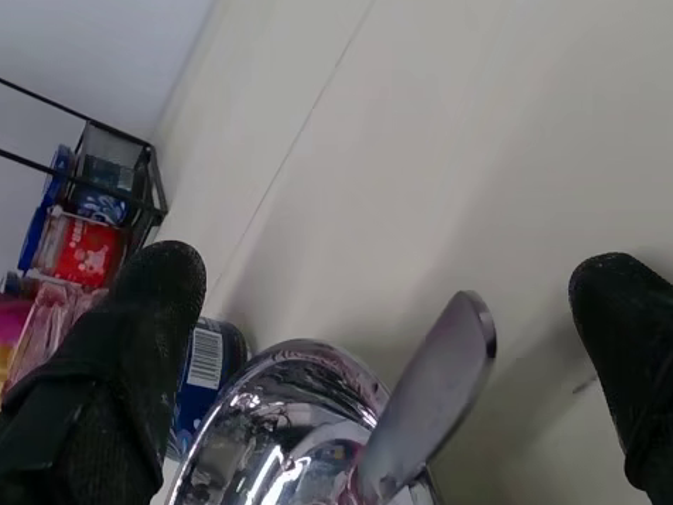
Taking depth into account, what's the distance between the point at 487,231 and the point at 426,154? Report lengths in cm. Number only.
4.4

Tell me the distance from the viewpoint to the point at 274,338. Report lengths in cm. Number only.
22.4

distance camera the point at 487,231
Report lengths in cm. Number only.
14.3

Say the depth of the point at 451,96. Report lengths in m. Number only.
0.178

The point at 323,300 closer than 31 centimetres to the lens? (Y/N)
Y

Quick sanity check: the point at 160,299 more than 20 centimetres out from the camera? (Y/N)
N

